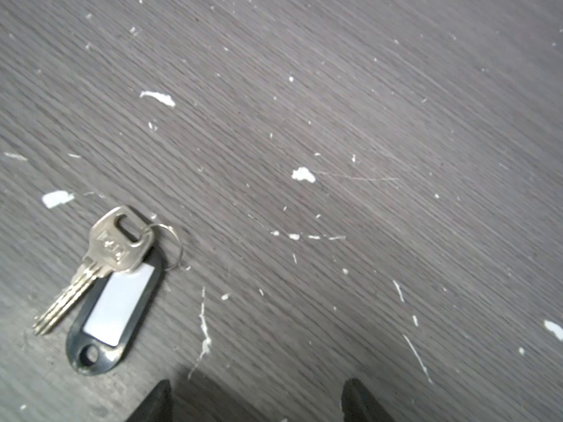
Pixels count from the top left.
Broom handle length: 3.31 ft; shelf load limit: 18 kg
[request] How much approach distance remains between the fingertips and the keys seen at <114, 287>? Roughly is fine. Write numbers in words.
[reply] two centimetres
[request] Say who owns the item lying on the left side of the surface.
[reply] Can't tell from the photo.
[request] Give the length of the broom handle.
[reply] The broom handle is 3.31 ft long.
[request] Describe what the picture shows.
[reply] A silver key or keys on a ring with a dark tag lie on a scuffed, dark wood-grain surface, with two dark gripper tips at the bottom edge.
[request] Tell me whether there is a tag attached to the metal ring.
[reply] Yes, there is a tag with a pale label on the ring.
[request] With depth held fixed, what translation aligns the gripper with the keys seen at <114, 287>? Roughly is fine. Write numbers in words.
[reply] six centimetres to the left, three centimetres up
